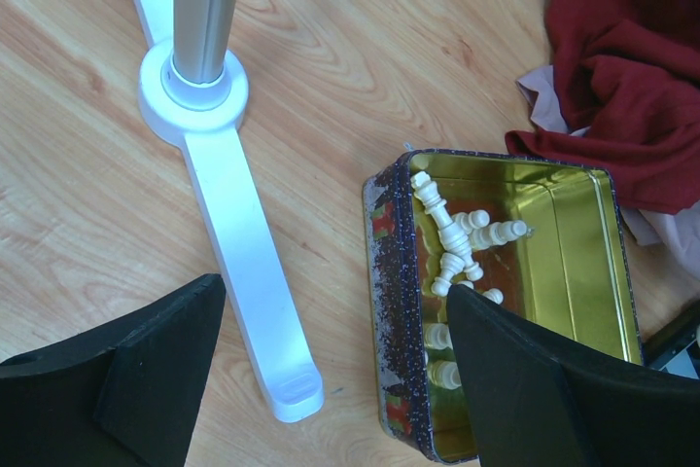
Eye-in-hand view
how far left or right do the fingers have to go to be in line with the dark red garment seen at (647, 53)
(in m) right by 0.230 m
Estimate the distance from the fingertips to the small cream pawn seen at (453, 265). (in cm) about 14.7 cm
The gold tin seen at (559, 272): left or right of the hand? right
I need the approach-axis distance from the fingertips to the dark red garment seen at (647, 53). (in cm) about 22.6 cm
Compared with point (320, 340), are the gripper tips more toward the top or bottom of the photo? top
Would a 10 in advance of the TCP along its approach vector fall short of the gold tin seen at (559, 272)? no
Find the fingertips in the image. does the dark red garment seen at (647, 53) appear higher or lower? higher
